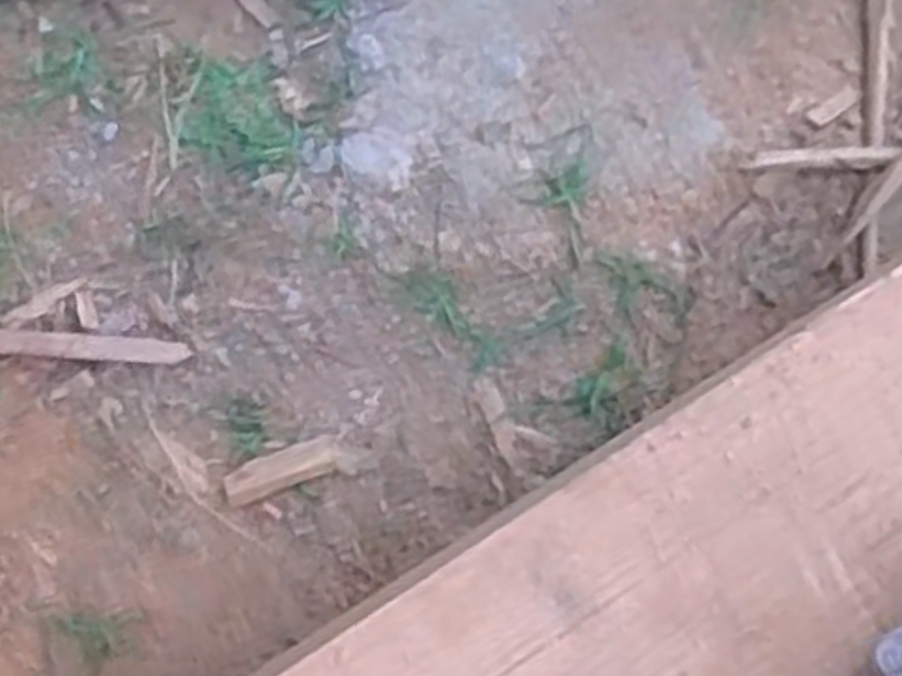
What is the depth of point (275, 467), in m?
0.51
